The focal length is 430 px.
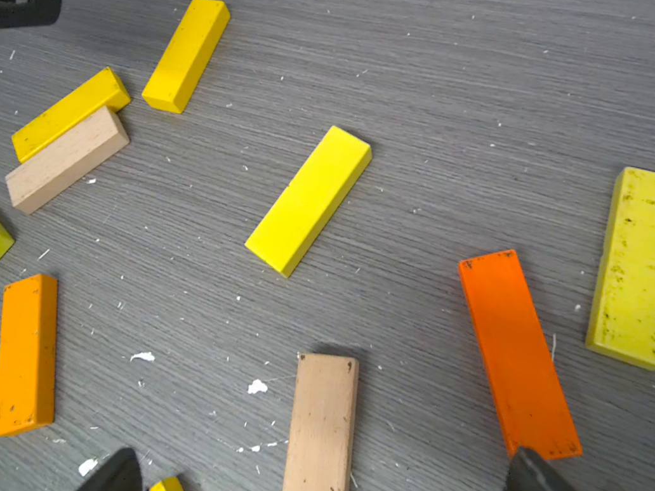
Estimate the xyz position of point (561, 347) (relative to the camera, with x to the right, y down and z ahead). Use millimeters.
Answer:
(114, 46, 207)

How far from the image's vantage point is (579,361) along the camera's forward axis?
20.4cm

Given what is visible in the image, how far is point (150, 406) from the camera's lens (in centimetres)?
25.1

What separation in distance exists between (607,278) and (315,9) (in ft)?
0.853

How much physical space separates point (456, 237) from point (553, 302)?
57 mm

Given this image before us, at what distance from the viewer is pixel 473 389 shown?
0.211 meters

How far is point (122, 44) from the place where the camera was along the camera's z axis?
362 mm

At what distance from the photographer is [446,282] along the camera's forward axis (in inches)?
9.07

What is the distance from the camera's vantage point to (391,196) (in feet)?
0.836

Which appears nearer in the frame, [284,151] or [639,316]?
[639,316]

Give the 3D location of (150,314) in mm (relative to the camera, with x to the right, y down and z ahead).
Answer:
(-110, 39, 270)

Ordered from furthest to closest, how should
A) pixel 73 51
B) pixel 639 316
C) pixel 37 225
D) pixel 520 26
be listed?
pixel 73 51, pixel 37 225, pixel 520 26, pixel 639 316

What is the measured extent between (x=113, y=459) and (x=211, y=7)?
1.056 ft

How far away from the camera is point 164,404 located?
0.817 feet

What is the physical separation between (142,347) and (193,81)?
0.182 metres

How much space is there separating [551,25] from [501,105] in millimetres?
64

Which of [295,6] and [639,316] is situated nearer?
[639,316]

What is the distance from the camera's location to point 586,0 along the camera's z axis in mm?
265

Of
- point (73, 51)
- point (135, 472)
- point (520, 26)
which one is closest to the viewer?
point (135, 472)

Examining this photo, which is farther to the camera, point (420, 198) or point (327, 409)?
point (420, 198)

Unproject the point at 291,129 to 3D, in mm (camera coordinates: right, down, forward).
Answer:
(-25, -74, 288)

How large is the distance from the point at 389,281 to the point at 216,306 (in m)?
0.105

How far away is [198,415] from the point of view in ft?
0.795
